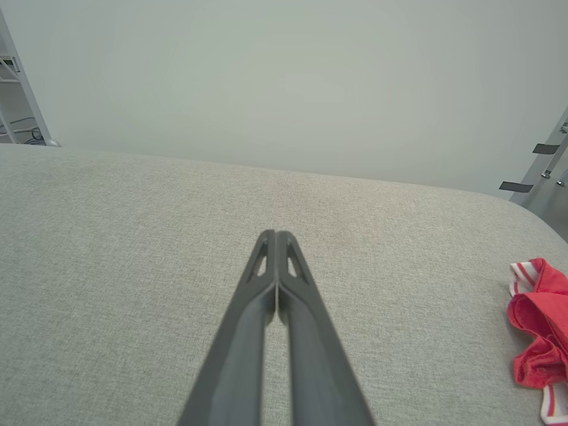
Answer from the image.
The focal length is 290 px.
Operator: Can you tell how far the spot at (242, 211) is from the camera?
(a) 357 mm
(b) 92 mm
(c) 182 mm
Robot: a
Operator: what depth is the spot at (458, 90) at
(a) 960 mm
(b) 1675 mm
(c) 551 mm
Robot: c
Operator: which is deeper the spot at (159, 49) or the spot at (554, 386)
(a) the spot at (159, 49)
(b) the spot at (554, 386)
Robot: a
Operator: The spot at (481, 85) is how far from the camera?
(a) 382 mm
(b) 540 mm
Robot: b
